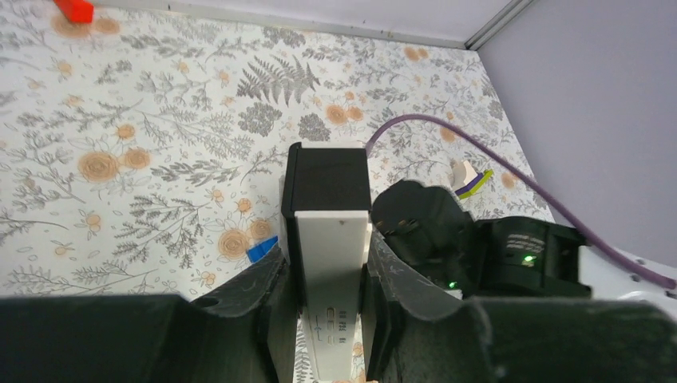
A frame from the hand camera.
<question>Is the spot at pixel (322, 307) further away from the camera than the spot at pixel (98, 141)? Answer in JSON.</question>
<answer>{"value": false}</answer>
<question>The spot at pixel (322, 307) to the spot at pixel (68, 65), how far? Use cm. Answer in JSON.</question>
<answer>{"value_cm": 49.7}</answer>
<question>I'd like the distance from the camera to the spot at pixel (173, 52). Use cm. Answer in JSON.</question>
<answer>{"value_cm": 50.1}</answer>
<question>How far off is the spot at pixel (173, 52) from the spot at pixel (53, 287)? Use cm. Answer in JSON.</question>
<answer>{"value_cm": 34.5}</answer>
